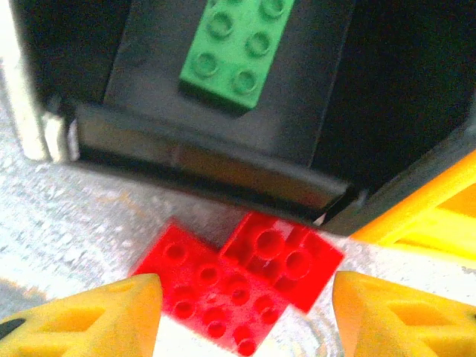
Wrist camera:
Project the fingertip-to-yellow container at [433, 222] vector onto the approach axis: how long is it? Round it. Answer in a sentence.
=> Projected onto the approach axis, the distance from the fingertips to the yellow container at [433, 222] comes to 0.03 metres.
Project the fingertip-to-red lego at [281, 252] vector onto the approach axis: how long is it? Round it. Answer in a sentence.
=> Projected onto the approach axis, the distance from the fingertips to the red lego at [281, 252] comes to 0.03 metres.
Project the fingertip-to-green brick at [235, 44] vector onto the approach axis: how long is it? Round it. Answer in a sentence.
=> Projected onto the approach axis, the distance from the fingertips to the green brick at [235, 44] comes to 0.05 metres.
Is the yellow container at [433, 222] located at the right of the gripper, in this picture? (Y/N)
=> Y.
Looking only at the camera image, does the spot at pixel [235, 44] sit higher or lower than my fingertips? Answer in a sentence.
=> In the camera image, the spot at pixel [235, 44] appears higher than the fingertips.
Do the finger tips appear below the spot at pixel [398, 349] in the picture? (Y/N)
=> N.
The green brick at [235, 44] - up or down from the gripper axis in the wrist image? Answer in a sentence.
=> In image space, the end effector points at the green brick at [235, 44] after moving up.
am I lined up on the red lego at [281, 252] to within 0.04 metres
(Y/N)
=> Y.
